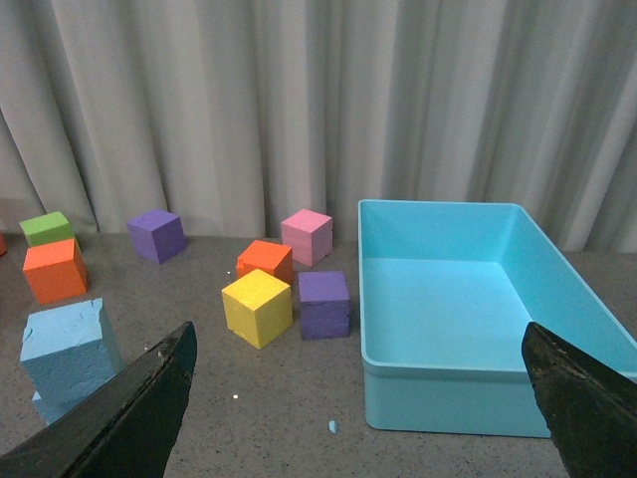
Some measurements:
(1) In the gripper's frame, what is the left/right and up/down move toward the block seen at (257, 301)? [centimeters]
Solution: left 8.0; down 21.6
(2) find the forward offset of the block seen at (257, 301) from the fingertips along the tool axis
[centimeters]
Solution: 28.6
